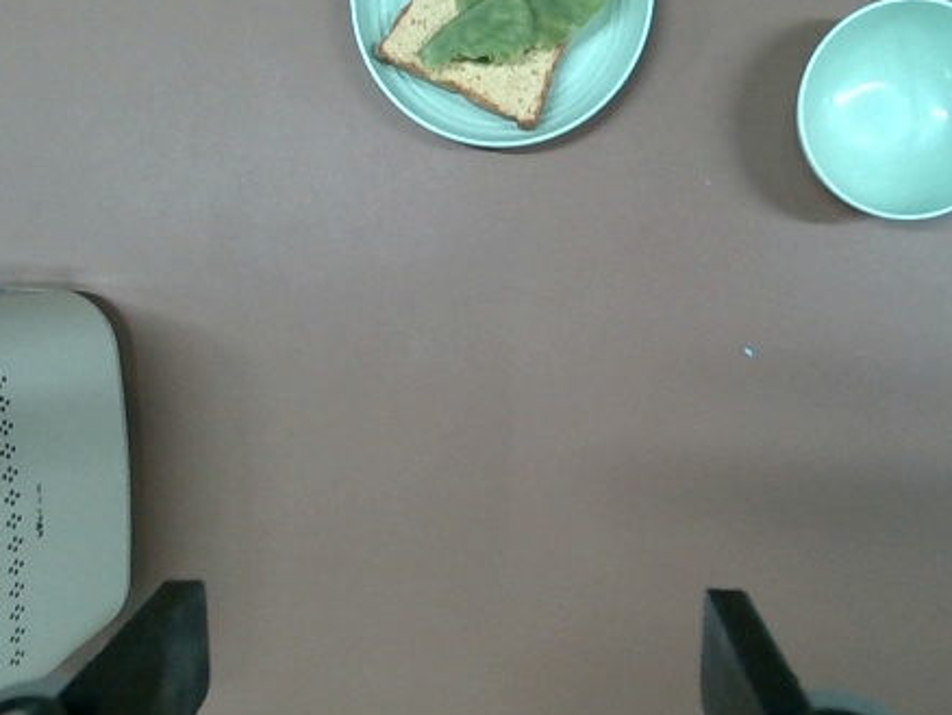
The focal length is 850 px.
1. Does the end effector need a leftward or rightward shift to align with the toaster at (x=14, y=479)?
left
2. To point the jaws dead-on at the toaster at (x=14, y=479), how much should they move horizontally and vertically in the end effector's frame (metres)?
0.266 meters to the left and 0.055 meters down
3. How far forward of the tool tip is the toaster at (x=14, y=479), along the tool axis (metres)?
approximately 0.298 meters
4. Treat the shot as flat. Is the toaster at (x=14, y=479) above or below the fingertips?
above
